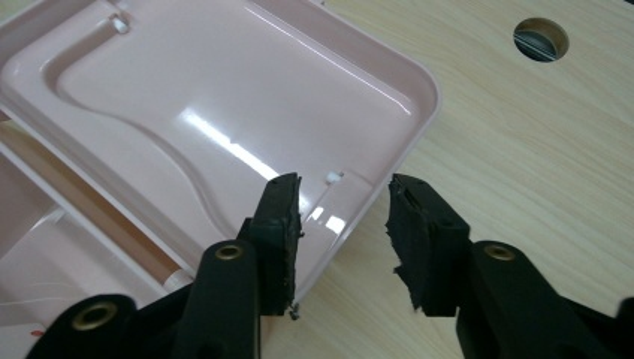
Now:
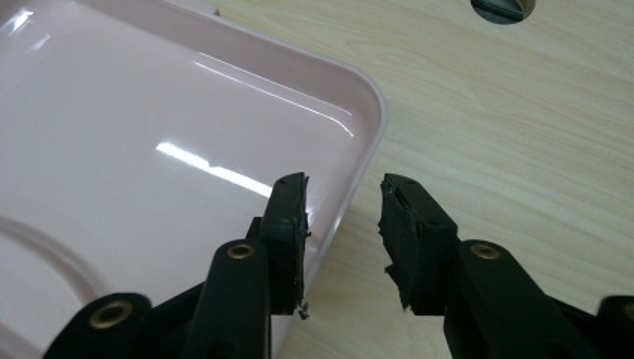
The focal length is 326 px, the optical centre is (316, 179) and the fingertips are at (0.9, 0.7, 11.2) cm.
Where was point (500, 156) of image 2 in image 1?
[514, 168]
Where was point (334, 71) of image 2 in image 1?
[404, 64]
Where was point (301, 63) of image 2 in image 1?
[378, 54]
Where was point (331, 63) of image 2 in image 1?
[403, 58]
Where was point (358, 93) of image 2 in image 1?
[419, 84]
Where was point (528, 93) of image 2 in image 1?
[547, 121]
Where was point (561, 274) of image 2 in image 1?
[561, 280]
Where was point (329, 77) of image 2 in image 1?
[398, 68]
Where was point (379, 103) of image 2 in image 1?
[436, 94]
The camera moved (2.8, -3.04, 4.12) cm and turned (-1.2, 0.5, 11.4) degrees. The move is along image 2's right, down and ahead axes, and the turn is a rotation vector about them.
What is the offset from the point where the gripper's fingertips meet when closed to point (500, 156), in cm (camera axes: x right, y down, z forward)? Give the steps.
Match in image 1: (514, 168)
Lens distortion: small
Corrected for the turn = (514, 168) rotated by (1.2, -0.5, -11.4) degrees = (504, 123)
Disparity in y = 123 - 156 = -33 px
Pixels from centre = 123 - 179 = -56 px
Depth = (focal length * move down - pixels from centre * move ahead) / disparity = (326 * (-3.04) - (-56) * 4.12) / (-33) = (-991.04 - (-230.72)) / (-33) = -760.32 / (-33) = 23.0 cm
Right of the camera = (x - centre x) * depth / focal length = (500 - 316) * 23.0 / 326 = 13.0 cm
Down from the camera = (y - centre y) * depth / focal length = (156 - 179) * 23.0 / 326 = -1.6 cm
Offset = (right, down, depth) - fingertips = (13.0, -1.6, 23.0) - (0.9, 0.7, 11.2) = (12.1, -2.3, 11.8) cm
Between the fingers? no
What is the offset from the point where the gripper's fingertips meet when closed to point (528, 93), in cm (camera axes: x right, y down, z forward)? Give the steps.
Match in image 1: (547, 121)
Lens distortion: small
Corrected for the turn = (547, 121) rotated by (1.2, -0.5, -11.4) degrees = (527, 70)
Disparity in y = 70 - 93 = -23 px
Pixels from centre = 70 - 179 = -109 px
Depth = (focal length * move down - pixels from centre * move ahead) / disparity = (326 * (-3.04) - (-109) * 4.12) / (-23) = (-991.04 - (-449.08)) / (-23) = -541.96 / (-23) = 23.6 cm
Right of the camera ~ 15.5 cm
Down from the camera ~ -6.3 cm
Offset = (right, down, depth) - fingertips = (15.5, -6.3, 23.6) - (0.9, 0.7, 11.2) = (14.6, -7.0, 12.4) cm
Between the fingers? no
